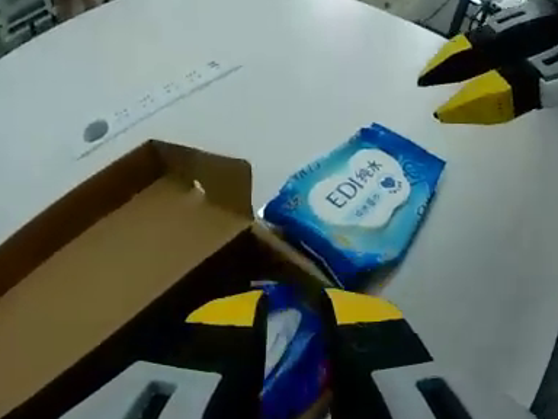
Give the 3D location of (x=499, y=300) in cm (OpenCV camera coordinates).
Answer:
(21.9, 10.4, 24.5)

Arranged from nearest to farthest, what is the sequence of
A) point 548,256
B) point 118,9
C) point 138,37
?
point 548,256 → point 138,37 → point 118,9

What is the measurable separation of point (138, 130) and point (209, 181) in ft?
0.665

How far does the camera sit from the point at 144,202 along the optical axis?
0.265 meters

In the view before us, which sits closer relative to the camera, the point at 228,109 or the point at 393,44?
the point at 228,109

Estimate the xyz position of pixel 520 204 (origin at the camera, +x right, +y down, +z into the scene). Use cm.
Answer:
(31.1, 0.8, 30.9)

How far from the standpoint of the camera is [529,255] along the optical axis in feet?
0.883

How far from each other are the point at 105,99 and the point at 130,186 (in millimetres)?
219

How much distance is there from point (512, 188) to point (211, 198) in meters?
0.371

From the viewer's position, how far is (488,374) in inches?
8.11

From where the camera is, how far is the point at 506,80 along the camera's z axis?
12.3 cm

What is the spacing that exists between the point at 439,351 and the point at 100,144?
438 millimetres

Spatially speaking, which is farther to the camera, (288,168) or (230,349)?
(288,168)

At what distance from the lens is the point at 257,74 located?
0.430 metres

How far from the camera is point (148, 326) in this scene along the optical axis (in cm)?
16.8

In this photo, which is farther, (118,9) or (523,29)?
(118,9)

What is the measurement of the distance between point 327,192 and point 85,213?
231mm

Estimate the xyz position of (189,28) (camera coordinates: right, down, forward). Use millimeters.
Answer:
(-188, -356, 523)

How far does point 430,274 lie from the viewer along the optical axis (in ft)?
0.875

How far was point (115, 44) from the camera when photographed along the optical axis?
492 mm

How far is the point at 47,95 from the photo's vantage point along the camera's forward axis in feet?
1.324

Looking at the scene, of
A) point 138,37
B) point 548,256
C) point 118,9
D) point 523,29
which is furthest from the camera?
point 118,9

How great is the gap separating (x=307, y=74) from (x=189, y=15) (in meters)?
0.357
